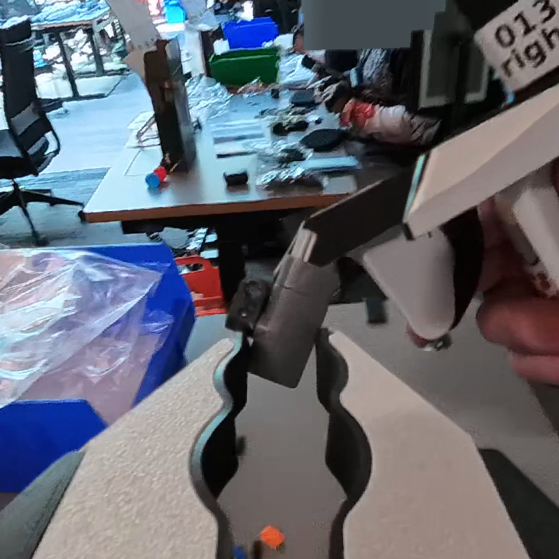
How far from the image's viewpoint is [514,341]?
222 millimetres

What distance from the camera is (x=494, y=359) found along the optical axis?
49.6 centimetres

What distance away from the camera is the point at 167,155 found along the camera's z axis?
1.854 metres

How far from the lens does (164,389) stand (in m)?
0.107

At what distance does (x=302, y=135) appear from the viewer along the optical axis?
6.988 feet

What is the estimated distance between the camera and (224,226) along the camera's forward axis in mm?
1756

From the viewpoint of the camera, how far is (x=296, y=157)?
1.844 metres

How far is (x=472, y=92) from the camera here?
1691 mm

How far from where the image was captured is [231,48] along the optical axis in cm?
350.5
